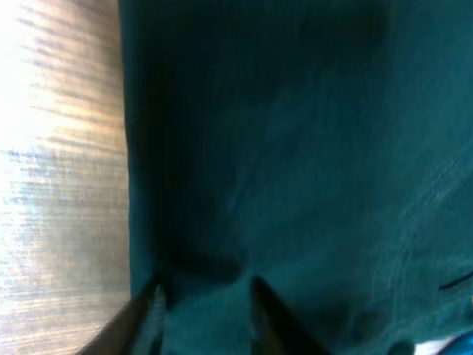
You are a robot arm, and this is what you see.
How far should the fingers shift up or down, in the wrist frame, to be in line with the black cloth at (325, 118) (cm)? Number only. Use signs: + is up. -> 3.7
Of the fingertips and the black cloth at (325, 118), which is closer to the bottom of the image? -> the fingertips
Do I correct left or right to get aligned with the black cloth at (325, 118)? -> right
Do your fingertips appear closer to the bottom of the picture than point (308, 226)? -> yes
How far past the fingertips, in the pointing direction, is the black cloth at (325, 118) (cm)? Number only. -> 5.5
